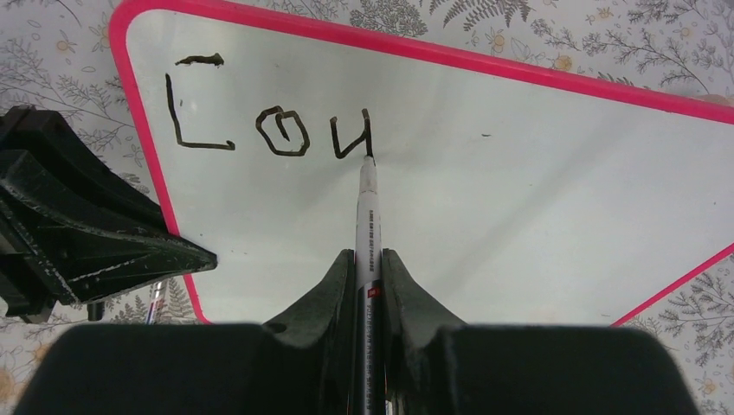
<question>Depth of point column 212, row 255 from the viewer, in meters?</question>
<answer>0.249 m</answer>
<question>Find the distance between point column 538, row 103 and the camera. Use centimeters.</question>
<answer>15.9 cm</answer>
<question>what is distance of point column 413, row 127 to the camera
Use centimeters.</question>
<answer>17.1 cm</answer>
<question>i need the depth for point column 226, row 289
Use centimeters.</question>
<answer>28.6 cm</answer>
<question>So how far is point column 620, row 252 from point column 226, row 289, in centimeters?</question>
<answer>27.6 cm</answer>
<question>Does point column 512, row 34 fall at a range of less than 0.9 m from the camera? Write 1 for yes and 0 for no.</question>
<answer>1</answer>
